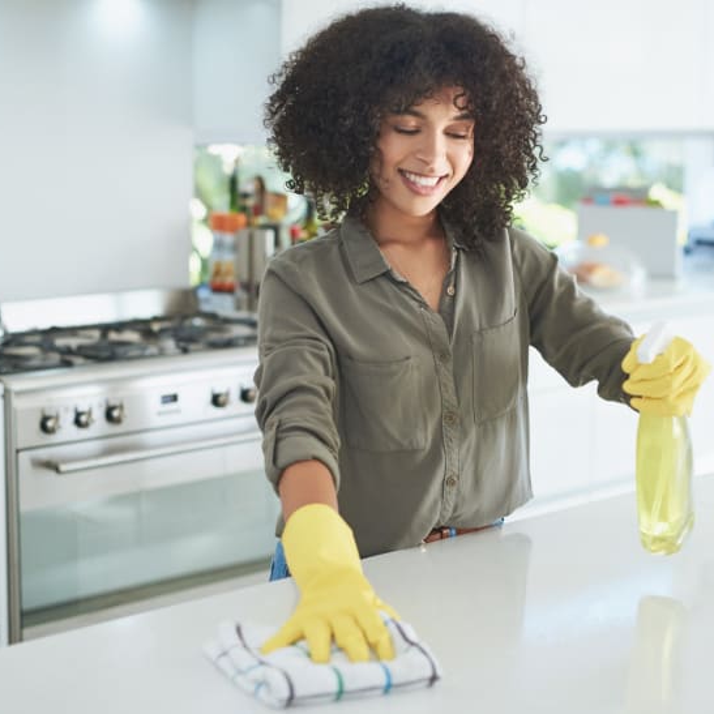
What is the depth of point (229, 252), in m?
3.717
